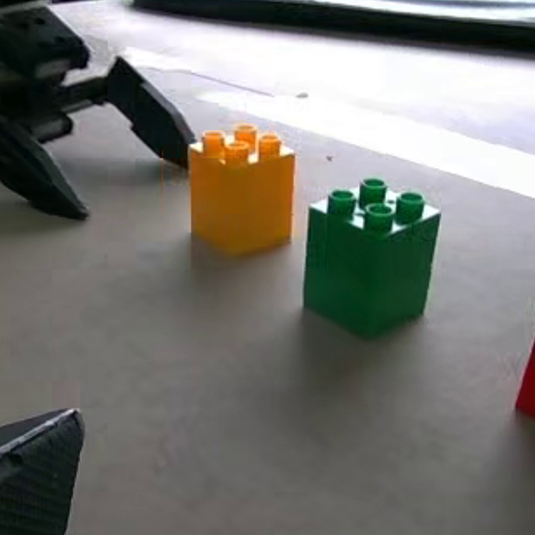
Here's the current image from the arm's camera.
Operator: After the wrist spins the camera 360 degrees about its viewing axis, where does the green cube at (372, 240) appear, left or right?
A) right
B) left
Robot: A) right
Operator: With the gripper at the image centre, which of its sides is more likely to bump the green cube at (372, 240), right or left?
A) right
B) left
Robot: A) right
